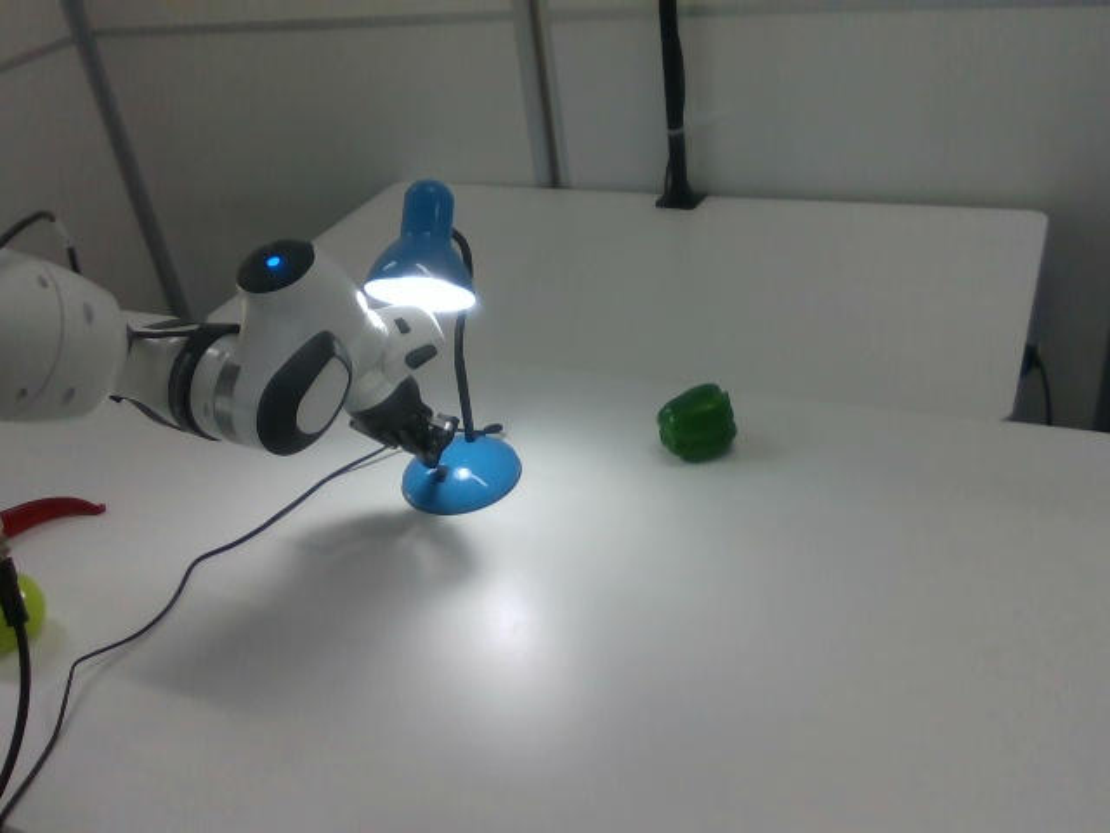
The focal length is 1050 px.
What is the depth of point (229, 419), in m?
0.882
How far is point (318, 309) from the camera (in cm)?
89.3
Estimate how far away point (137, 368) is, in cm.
87.4
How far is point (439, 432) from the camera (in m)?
1.095
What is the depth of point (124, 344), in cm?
70.6
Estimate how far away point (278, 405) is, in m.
0.868
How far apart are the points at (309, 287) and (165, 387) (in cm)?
15.6
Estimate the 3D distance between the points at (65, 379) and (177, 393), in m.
0.237
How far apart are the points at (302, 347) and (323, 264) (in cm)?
7.4
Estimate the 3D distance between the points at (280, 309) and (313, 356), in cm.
4.7
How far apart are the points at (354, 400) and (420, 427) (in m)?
0.107
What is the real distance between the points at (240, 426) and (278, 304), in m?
0.107
